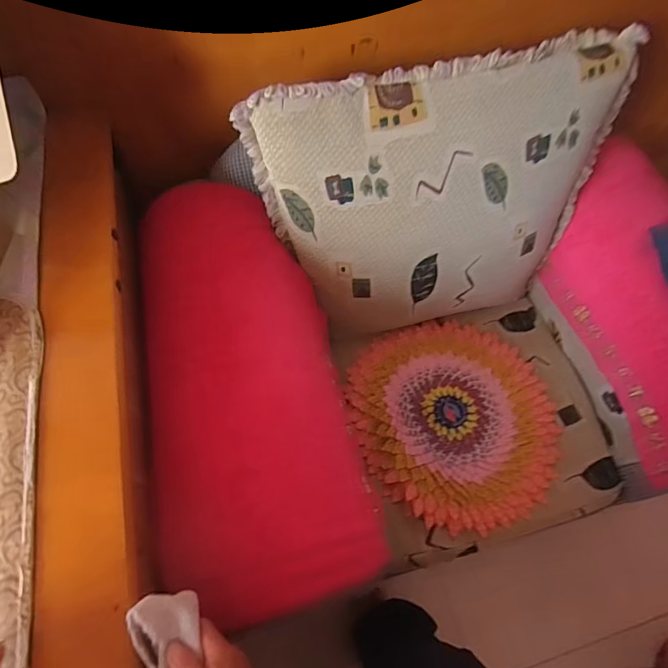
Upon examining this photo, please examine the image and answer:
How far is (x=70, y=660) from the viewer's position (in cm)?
38.4

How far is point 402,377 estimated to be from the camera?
91.7 cm

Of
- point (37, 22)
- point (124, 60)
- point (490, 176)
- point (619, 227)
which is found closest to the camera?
point (37, 22)

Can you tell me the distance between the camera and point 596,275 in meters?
0.864

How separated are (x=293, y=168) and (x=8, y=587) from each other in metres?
0.629

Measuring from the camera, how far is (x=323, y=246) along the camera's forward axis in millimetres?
792

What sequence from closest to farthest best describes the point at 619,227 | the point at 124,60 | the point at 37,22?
1. the point at 37,22
2. the point at 124,60
3. the point at 619,227

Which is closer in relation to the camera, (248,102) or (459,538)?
(248,102)

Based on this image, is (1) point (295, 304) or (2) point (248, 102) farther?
(1) point (295, 304)

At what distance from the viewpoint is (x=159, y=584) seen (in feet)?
1.861

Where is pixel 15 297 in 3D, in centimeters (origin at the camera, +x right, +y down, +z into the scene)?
(-39.9, -4.5, 55.1)

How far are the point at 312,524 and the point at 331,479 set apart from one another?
0.213 ft

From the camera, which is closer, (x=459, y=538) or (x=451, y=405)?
(x=459, y=538)

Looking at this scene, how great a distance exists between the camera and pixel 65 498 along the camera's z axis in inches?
17.78

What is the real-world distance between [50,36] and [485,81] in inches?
24.85

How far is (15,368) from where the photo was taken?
509mm

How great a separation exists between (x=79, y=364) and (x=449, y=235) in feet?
2.065

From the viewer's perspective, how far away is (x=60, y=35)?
60.4 centimetres

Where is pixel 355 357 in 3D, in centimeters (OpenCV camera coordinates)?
(4.5, 5.1, 93.6)

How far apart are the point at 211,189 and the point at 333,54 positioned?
1.007ft

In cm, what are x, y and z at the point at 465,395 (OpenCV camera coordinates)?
(26.9, 12.6, 89.8)

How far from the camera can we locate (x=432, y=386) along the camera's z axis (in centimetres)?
91.1

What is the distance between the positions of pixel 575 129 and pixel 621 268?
10.79 inches
